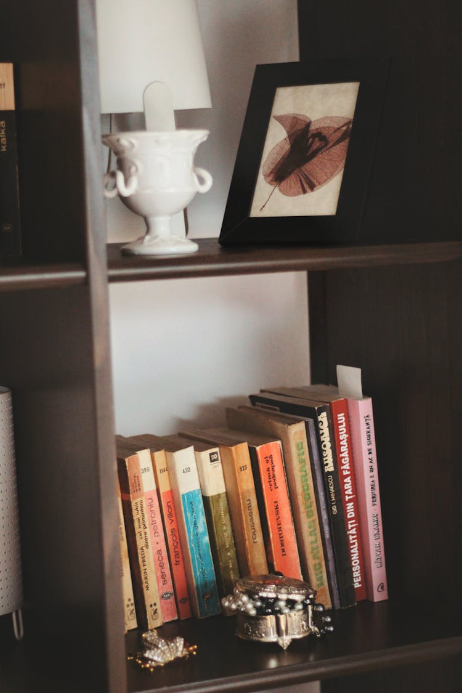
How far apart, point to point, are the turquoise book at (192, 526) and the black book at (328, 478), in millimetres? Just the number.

137

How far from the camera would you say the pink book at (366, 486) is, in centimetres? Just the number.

127.2

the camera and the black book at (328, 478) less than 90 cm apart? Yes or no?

no

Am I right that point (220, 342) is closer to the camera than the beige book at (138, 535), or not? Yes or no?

no

